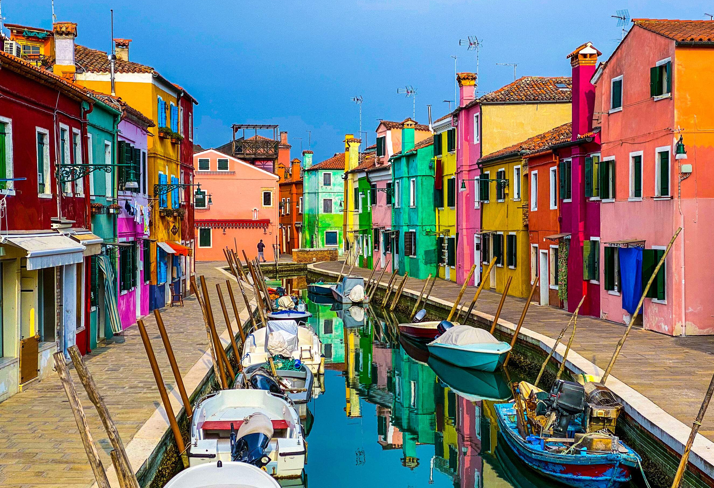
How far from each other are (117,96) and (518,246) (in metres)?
16.0

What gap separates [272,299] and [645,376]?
22.9m

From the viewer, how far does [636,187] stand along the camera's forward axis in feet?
71.1

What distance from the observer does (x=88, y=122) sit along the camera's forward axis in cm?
1928

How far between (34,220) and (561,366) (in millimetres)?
10586

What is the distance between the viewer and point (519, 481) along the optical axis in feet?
42.6

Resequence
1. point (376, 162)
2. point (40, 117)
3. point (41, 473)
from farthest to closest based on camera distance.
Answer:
point (376, 162) → point (40, 117) → point (41, 473)

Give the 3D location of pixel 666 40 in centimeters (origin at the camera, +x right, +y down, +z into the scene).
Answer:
(774, -508, 1981)

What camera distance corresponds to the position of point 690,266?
19.5m

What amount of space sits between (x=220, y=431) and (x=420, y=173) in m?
32.0

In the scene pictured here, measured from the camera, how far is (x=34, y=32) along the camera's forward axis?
79.7 ft

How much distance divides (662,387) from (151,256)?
61.0 feet

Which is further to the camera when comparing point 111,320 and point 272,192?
point 272,192

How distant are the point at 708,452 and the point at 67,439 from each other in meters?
8.58

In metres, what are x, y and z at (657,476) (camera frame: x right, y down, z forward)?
(4.32, 3.34, 11.30)

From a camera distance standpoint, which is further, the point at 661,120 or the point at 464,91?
the point at 464,91

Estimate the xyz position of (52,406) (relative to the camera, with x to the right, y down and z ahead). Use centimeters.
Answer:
(-507, 270, 1321)

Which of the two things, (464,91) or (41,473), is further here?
(464,91)

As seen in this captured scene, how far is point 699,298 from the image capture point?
19.5 metres

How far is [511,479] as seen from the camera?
1316 centimetres

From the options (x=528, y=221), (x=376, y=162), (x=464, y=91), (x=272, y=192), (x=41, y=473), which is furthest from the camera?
(x=272, y=192)

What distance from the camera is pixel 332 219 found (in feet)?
213

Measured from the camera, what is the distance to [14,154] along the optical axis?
1431 cm
